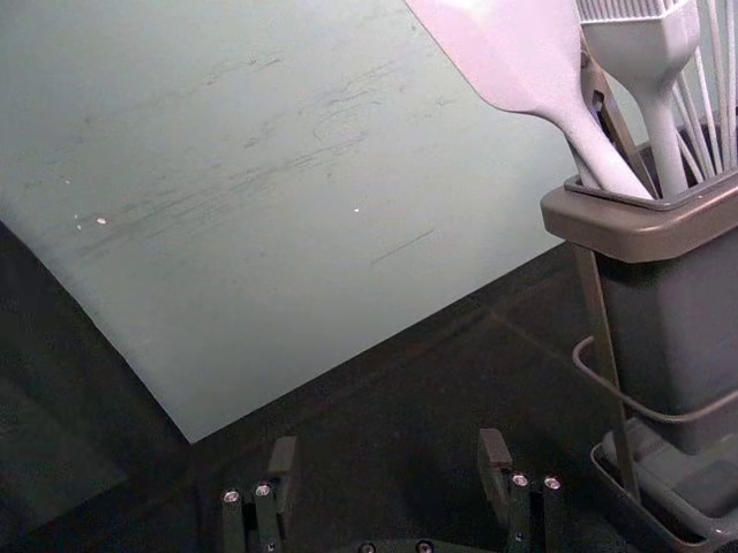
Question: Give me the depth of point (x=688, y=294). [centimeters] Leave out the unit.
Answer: 15.9

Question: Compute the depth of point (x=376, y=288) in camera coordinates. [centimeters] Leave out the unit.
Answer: 75.9

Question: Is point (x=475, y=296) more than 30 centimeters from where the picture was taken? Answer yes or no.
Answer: Yes

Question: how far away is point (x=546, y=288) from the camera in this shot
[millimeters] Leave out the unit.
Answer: 416

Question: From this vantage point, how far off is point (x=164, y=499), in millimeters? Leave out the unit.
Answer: 370

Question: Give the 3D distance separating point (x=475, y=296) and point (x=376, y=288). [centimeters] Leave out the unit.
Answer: 32.8

